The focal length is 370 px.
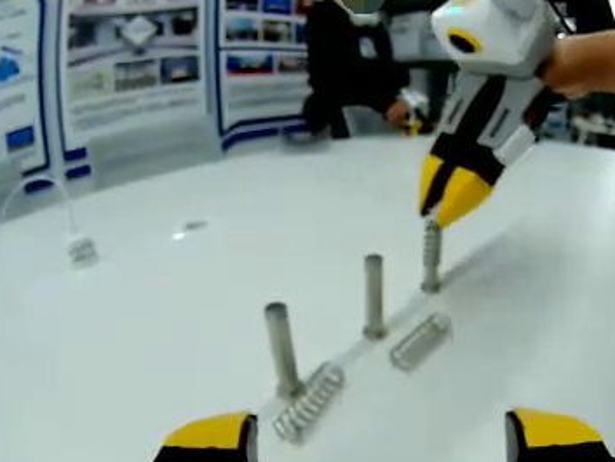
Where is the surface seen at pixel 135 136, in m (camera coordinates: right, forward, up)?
(-0.525, 0.999, 0.278)

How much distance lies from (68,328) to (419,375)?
0.973ft

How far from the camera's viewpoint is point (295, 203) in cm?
58.1

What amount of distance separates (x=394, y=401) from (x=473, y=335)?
83 millimetres

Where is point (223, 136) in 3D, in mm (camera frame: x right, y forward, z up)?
(-561, 2336, 611)

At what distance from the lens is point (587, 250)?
32.7 centimetres

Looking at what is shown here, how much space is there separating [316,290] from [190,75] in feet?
7.085

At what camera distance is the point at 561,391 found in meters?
0.162

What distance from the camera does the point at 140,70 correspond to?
1.860 meters

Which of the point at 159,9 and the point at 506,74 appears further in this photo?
the point at 159,9

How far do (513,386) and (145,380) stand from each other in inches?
9.14

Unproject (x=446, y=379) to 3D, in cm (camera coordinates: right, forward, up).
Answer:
(8.0, 19.4, -8.8)

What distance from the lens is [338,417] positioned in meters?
0.180

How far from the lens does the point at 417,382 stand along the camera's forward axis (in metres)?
0.196

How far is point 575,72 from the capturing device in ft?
0.689

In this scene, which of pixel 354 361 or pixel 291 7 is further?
pixel 291 7

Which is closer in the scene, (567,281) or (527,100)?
(527,100)

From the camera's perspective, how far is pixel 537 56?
0.200 m

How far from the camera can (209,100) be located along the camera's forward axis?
220.3cm

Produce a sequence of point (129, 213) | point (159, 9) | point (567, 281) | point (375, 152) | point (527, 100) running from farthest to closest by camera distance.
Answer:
1. point (159, 9)
2. point (375, 152)
3. point (129, 213)
4. point (567, 281)
5. point (527, 100)

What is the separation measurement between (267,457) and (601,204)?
63.6cm

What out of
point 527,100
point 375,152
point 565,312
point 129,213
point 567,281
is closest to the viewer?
point 527,100

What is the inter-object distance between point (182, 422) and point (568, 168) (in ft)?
3.278
